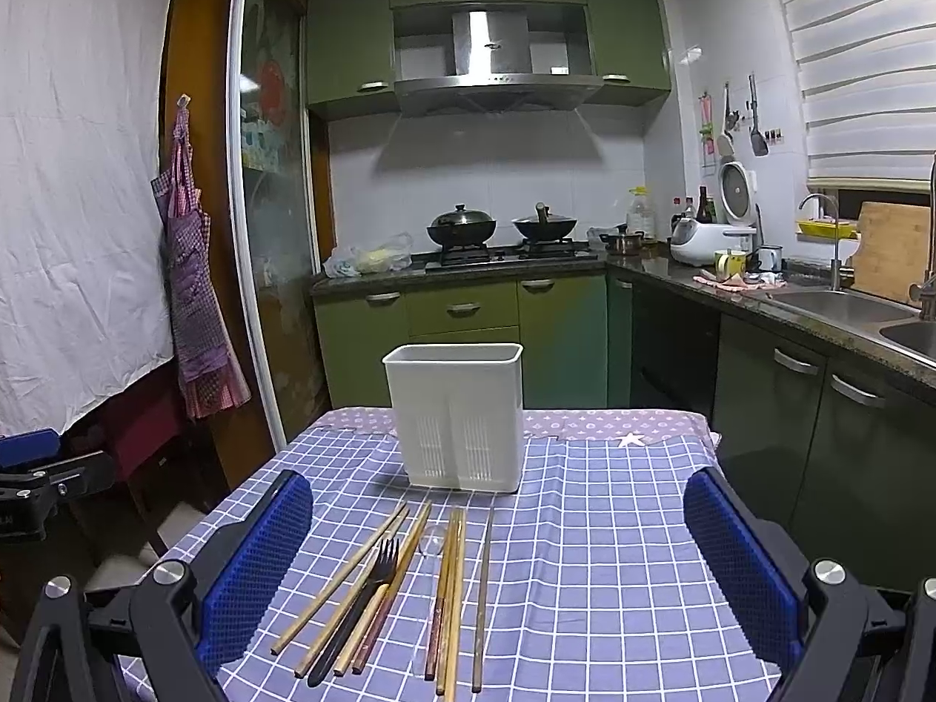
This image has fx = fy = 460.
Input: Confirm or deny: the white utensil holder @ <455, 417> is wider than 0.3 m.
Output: no
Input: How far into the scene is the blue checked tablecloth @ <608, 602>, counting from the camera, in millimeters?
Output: around 325 mm
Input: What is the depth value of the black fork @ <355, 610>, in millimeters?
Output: around 331 mm
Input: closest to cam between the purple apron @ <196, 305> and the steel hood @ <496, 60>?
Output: the purple apron
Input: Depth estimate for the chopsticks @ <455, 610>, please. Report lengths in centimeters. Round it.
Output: around 33 cm
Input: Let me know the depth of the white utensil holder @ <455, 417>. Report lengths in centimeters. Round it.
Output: around 48 cm
